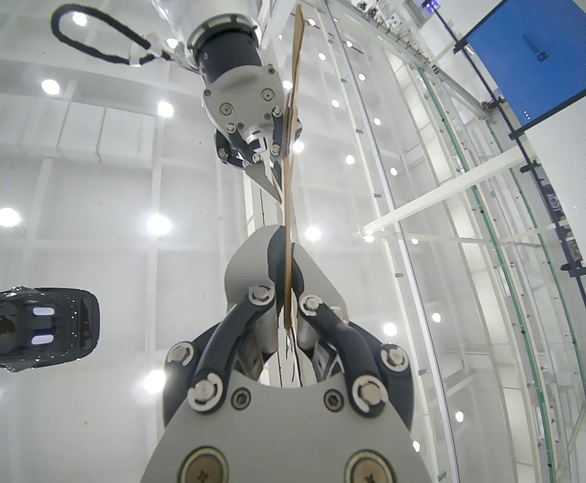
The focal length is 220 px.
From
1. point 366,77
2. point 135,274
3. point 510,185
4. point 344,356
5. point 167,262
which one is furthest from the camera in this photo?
point 366,77

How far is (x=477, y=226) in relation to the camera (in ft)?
15.370

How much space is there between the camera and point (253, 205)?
5334 millimetres

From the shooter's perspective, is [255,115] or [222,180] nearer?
[255,115]

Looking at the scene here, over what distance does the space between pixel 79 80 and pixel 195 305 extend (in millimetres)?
5463

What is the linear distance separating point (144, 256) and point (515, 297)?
7.568 m

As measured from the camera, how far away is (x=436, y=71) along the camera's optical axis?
217.56 inches

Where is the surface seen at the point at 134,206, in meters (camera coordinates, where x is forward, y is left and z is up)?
(4.482, 3.168, 0.850)

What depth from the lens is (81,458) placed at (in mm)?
2258

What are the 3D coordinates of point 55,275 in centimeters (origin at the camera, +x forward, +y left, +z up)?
(326.0, 367.7, -44.0)

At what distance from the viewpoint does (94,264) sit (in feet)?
11.823

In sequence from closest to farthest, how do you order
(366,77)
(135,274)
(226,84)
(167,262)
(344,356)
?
(344,356) < (226,84) < (135,274) < (167,262) < (366,77)

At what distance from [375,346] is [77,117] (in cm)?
674.4

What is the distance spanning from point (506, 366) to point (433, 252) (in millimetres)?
2750

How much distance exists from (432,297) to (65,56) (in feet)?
30.677

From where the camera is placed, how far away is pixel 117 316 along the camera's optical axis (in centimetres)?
332.8

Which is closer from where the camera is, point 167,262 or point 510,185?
point 167,262

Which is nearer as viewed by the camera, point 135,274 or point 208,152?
point 135,274

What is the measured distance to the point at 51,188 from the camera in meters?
3.889

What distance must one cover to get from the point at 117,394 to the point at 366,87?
832.1cm

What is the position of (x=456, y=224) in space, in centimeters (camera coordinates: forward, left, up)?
(500.1, -401.2, 54.6)

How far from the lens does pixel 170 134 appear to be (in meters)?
5.274

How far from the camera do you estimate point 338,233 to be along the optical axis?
4.718 m
